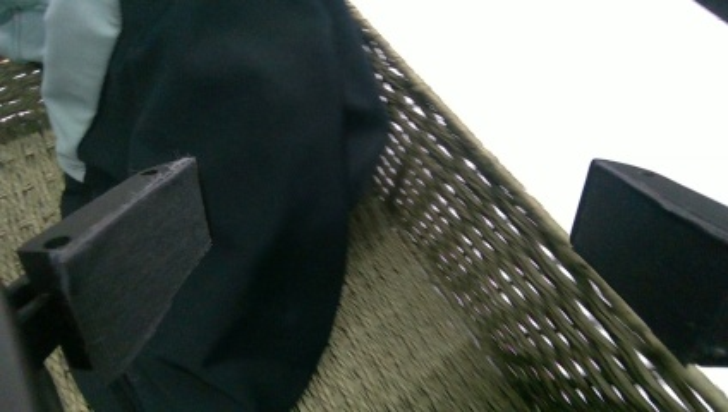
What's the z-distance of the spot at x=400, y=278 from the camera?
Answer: The camera's distance to the spot at x=400, y=278 comes out to 10 inches.
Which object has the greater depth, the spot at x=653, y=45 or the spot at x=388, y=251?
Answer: From the camera's viewpoint, the farther of the spot at x=653, y=45 and the spot at x=388, y=251 is the spot at x=653, y=45.
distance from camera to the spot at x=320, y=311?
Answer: The spot at x=320, y=311 has a depth from the camera of 7 inches.
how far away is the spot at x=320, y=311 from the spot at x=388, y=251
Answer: Measured in 3D, the distance from the spot at x=388, y=251 to the spot at x=320, y=311 is 3 inches.
